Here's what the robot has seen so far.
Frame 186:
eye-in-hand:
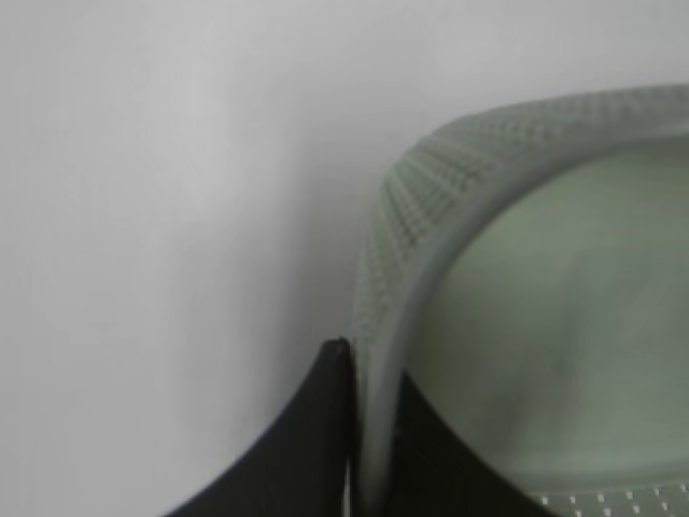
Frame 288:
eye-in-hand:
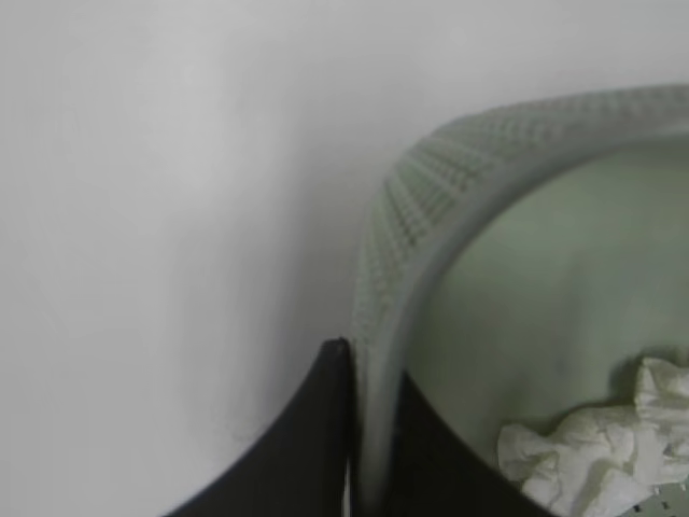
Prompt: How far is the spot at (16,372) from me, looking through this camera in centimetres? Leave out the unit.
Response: 24.2

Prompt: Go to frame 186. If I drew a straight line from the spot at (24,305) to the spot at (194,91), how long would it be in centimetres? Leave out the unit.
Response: 12.1

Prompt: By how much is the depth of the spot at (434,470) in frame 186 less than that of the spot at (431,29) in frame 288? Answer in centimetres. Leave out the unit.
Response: 14.7

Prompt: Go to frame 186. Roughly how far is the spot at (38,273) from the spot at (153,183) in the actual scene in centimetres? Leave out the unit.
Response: 6.5

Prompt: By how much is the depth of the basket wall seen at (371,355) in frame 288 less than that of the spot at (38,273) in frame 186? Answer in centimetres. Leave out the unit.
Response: 12.6

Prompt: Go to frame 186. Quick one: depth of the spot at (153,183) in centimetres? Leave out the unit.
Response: 22.8

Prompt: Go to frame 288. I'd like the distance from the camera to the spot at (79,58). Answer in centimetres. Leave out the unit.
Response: 21.3

